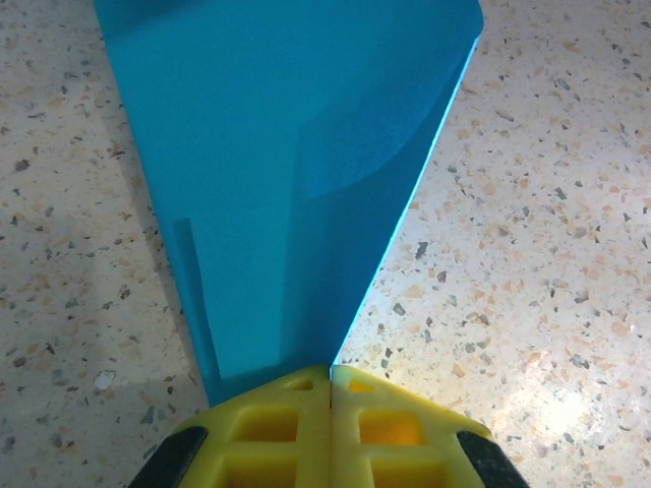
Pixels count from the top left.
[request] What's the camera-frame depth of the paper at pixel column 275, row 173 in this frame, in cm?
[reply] 11 cm
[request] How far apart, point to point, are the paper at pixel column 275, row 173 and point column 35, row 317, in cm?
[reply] 7 cm
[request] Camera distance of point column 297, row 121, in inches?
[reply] 4 in
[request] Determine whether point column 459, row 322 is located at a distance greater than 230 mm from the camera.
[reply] No
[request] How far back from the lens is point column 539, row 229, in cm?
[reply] 12 cm
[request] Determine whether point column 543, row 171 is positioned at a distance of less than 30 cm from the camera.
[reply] Yes
